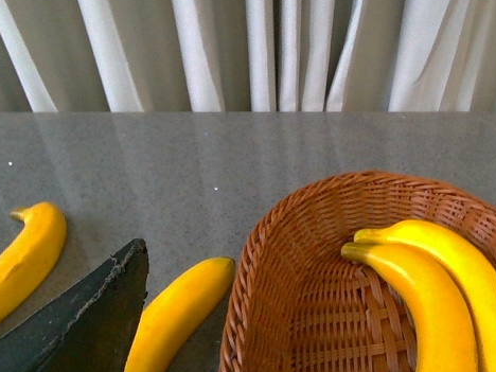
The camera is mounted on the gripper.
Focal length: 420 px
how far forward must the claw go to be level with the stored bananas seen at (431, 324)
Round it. 12 centimetres
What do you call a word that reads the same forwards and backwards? A word that reads the same both ways is called a palindrome.
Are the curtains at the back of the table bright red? No, the curtains are a pale whitish colour.
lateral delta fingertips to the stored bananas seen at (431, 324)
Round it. right by 9 centimetres
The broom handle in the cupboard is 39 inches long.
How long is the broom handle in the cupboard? The broom handle is 39 inches long.
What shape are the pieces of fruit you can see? They are long and curved.
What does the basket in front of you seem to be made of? It seems to be made of woven wicker.
